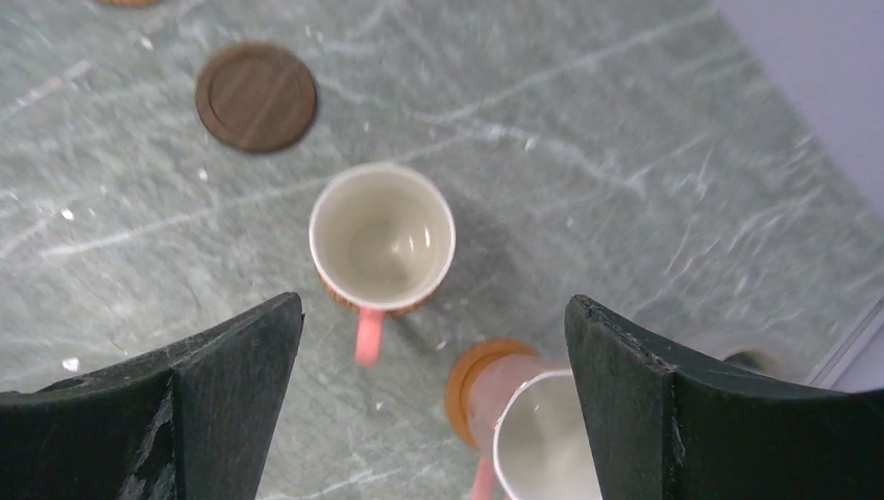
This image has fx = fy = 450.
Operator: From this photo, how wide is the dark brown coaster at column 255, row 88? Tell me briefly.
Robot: 8.9 cm or so.
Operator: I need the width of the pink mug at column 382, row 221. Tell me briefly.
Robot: Probably around 8.0 cm.
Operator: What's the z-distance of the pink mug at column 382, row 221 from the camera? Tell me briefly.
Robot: 35.5 cm, roughly.
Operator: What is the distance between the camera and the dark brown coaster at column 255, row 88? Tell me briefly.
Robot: That's 35.3 cm.
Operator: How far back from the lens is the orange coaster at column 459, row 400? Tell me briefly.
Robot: It's roughly 35.6 cm from the lens.
